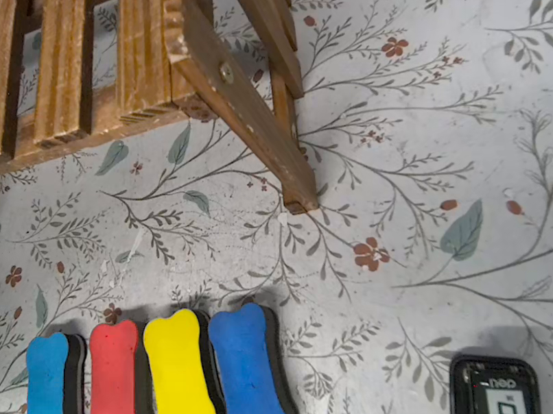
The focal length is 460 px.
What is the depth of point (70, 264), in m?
0.360
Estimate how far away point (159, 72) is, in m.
0.172
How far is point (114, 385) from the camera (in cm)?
29.0
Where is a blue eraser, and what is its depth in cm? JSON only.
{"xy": [245, 330], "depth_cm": 26.5}
